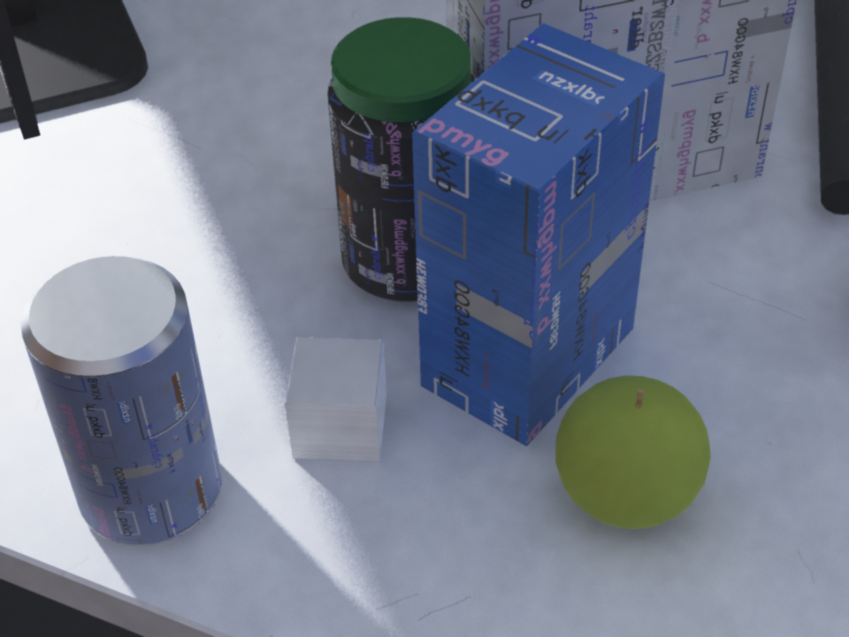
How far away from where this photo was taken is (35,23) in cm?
89.7

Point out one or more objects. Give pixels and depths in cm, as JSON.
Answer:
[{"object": "block", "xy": [336, 399], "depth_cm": 64.0}, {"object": "jar", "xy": [377, 141], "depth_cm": 65.5}]

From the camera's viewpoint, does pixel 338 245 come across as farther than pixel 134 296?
Yes

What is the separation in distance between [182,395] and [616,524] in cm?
19.3

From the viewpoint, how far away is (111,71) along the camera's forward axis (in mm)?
861

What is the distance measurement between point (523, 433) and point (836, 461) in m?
0.145

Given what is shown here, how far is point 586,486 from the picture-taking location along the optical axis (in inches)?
23.89

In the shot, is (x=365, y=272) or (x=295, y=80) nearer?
(x=365, y=272)

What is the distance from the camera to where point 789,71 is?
86.4 cm

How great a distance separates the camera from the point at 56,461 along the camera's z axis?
671mm

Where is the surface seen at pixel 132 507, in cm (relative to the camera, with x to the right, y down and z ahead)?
(-12.5, 8.1, 61.1)

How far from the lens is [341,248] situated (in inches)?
29.06

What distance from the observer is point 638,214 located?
0.654 meters

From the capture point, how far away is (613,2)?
0.681 metres

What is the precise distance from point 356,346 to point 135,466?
12.2 cm

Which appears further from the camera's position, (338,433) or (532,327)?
(338,433)

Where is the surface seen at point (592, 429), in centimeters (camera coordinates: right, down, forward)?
(7.1, 4.7, 60.5)

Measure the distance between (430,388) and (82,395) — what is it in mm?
191
